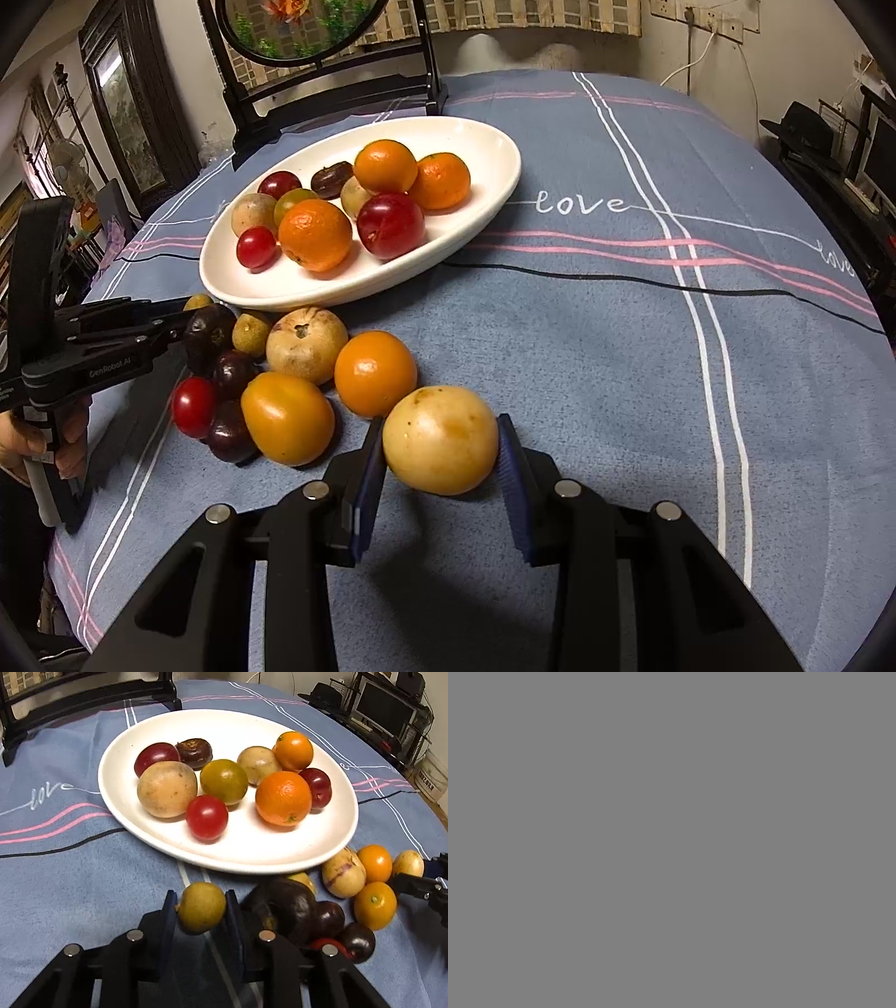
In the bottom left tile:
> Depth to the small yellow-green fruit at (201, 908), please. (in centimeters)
About 10.6 cm.
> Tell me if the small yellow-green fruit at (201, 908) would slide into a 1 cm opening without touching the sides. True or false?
False.
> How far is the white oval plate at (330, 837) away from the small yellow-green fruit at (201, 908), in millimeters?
About 121 mm.
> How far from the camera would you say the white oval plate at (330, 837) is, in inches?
About 5.9 in.
